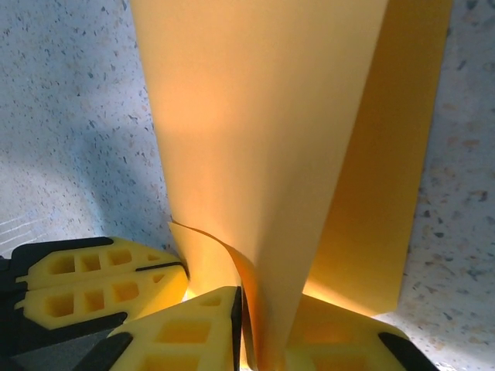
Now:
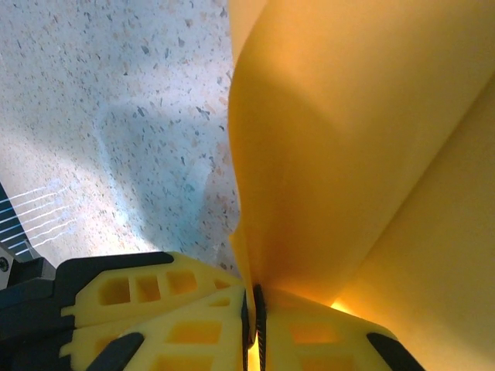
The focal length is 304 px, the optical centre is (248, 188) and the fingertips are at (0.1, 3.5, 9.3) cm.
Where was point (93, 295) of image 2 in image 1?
[44, 268]
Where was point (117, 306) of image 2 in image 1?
[63, 275]
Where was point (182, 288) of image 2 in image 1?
[119, 261]
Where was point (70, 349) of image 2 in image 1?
[23, 304]
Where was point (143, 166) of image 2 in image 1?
[98, 170]
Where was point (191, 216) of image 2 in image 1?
[136, 207]
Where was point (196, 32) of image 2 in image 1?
[121, 60]
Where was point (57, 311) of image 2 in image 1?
[13, 279]
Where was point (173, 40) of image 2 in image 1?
[108, 66]
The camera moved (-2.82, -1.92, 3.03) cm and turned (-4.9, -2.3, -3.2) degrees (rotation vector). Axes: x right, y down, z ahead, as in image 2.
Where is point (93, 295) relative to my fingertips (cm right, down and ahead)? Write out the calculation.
Match in image 1: (44, 268)
Lens distortion: small
With the camera's turn undone = (44, 268) rotated by (4.9, 2.3, 3.2) degrees = (61, 228)
Shift in y = 228 − 295 = -67 px
Pixels from centre = 228 − 188 = 40 px
Depth = (focal length × move down − pixels from centre × move ahead) ÷ shift = (304 × (-1.92) − 40 × 3.03) ÷ (-67) = (-583.68 − 121.2) ÷ (-67) = -704.88 ÷ (-67) = 10.5 cm
Right of the camera = (x − centre x) × depth ÷ focal length = (93 − 248) × 10.5 ÷ 304 = -5.4 cm
Down from the camera = (y − centre y) × depth ÷ focal length = (295 − 188) × 10.5 ÷ 304 = 3.7 cm
Offset = (right, down, depth) − fingertips = (-5.4, 3.7, 10.5) − (0.1, 3.5, 9.3) = (-5.5, 0.2, 1.2) cm
Between the fingers? no
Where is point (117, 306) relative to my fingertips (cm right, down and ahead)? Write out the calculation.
Match in image 1: (63, 275)
Lens distortion: small
With the camera's turn undone = (63, 275) rotated by (4.9, 2.3, 3.2) degrees = (79, 236)
Shift in y = 236 − 306 = -70 px
Pixels from centre = 236 − 188 = 48 px
Depth = (focal length × move down − pixels from centre × move ahead) ÷ shift = (304 × (-1.92) − 48 × 3.03) ÷ (-70) = (-583.68 − 145.44) ÷ (-70) = -729.12 ÷ (-70) = 10.4 cm
Right of the camera = (x − centre x) × depth ÷ focal length = (117 − 248) × 10.4 ÷ 304 = -4.5 cm
Down from the camera = (y − centre y) × depth ÷ focal length = (306 − 188) × 10.4 ÷ 304 = 4.0 cm
Offset = (right, down, depth) − fingertips = (-4.5, 4.0, 10.4) − (0.1, 3.5, 9.3) = (-4.6, 0.5, 1.1) cm
Between the fingers? maybe
